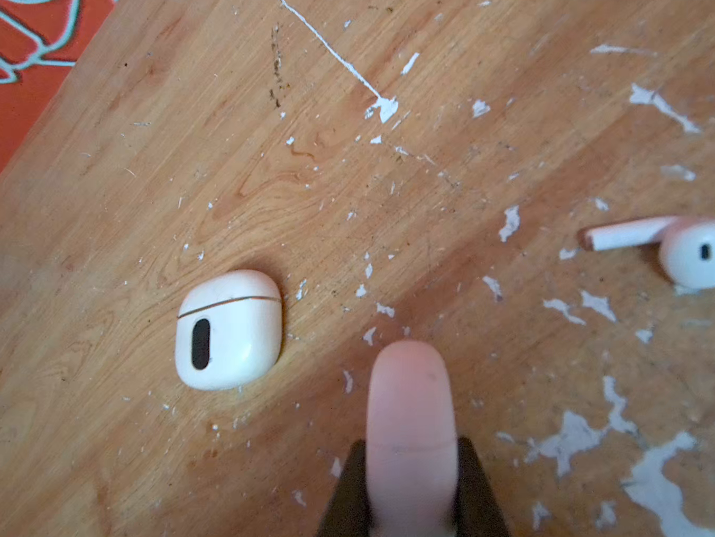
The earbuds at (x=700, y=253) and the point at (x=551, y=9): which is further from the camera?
the point at (x=551, y=9)
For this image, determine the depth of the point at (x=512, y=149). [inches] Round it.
5 in
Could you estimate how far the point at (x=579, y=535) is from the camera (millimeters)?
87 mm
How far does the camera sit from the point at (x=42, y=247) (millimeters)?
362 mm
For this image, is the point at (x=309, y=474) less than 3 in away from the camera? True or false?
false
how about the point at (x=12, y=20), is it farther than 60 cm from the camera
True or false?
false
